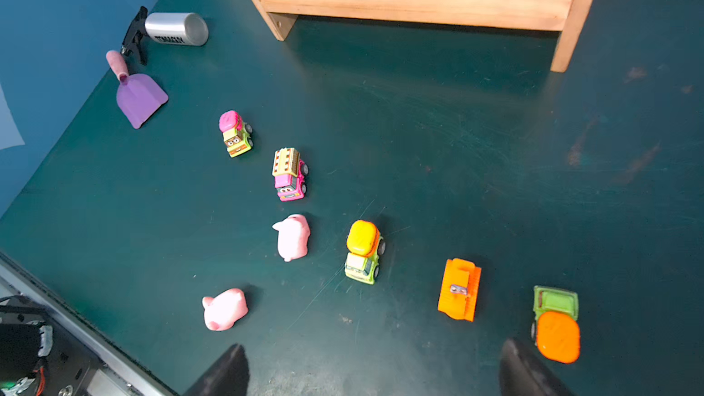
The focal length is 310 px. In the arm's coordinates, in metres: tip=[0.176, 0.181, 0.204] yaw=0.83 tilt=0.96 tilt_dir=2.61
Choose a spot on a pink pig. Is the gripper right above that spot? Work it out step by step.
Pink pig: pixel (225, 306)
Spot straight below the gripper: (427, 348)
Gap right in the picture ~ -0.195 m
Gap up in the picture ~ 0.035 m
Picture right, in the arm's axes = (cos(yaw), sin(yaw)) = (cos(0.83), sin(0.83)) = (0.675, 0.738)
Picture up, in the arm's axes = (-sin(yaw), cos(yaw)) = (-0.738, 0.675)
Move = gap right * picture right + gap up * picture up = -0.195 * (0.675, 0.738) + 0.035 * (-0.738, 0.675) = (-0.157, -0.120) m
Target = tip + move = (0.176, 0.181) + (-0.157, -0.120) = (0.019, 0.061) m
Length of the move = sqrt((-0.157)**2 + (-0.120)**2) = 0.198 m
Lined up (within 0.02 m)? 0.198 >= 0.02, so no
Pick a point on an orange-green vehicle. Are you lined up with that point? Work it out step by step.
Orange-green vehicle: pixel (365, 242)
Spot straight below the gripper: (427, 348)
Gap right in the picture ~ -0.045 m
Gap up in the picture ~ 0.081 m
Picture right, in the arm's axes = (cos(yaw), sin(yaw)) = (cos(0.83), sin(0.83)) = (0.675, 0.738)
Picture up, in the arm's axes = (-sin(yaw), cos(yaw)) = (-0.738, 0.675)
Move = gap right * picture right + gap up * picture up = -0.045 * (0.675, 0.738) + 0.081 * (-0.738, 0.675) = (-0.090, 0.021) m
Target = tip + move = (0.176, 0.181) + (-0.090, 0.021) = (0.086, 0.202) m
Length of the move = sqrt((-0.090)**2 + 0.021**2) = 0.092 m
Lined up (within 0.02 m)? 0.092 >= 0.02, so no
